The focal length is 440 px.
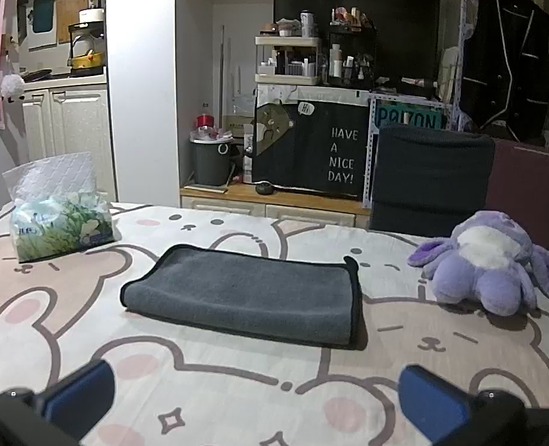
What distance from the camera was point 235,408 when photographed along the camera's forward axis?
40.5 centimetres

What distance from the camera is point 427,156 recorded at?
1.304 meters

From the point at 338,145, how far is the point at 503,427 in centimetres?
228.6

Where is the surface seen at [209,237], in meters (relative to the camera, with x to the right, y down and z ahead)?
(-0.111, 0.024, 0.758)

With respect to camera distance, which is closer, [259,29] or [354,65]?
[354,65]

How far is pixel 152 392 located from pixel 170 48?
2130 millimetres

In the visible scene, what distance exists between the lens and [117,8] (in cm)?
214.7

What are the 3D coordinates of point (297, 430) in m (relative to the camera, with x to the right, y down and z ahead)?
(0.022, 0.192, 0.380)

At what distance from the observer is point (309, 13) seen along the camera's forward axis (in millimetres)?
2128

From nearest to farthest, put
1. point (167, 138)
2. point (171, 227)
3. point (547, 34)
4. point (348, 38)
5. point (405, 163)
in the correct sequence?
point (171, 227), point (405, 163), point (547, 34), point (348, 38), point (167, 138)

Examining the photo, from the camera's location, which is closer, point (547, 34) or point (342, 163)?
point (547, 34)

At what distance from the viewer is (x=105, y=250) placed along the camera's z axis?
2.297 feet

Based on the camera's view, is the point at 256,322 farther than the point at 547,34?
No

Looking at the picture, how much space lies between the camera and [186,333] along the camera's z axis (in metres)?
0.512

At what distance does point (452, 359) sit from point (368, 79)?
77.24 inches

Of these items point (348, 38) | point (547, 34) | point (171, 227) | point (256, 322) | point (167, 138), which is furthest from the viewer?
point (167, 138)

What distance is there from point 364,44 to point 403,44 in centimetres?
30.6

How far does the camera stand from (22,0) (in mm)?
2678

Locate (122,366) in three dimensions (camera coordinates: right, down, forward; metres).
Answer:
(-0.168, 0.156, 0.449)

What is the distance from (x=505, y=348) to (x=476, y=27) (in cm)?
180.6

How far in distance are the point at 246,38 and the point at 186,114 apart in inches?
24.35

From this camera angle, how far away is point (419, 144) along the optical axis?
1.295 meters

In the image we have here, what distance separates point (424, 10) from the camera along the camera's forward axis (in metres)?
2.217
